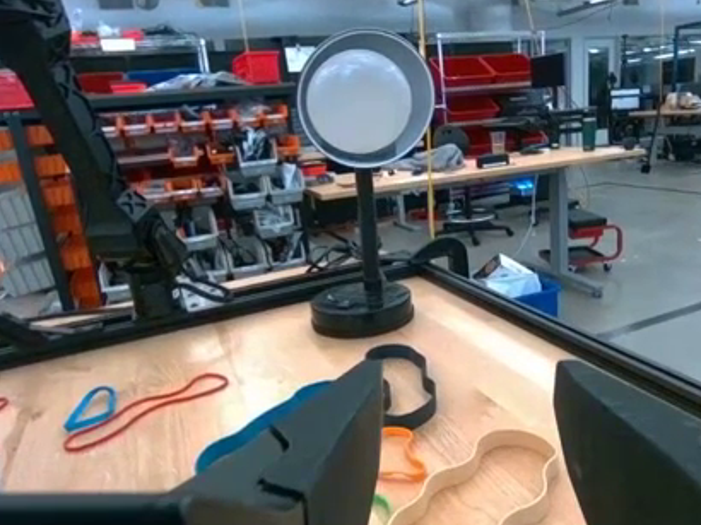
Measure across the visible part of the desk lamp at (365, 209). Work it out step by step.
True size ≈ 31.6 cm
Edges: (365, 29), (365, 336)
Size in the image = 336 - 29 = 307 px
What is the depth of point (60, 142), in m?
0.590
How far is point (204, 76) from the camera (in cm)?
208.4
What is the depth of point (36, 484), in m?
0.414
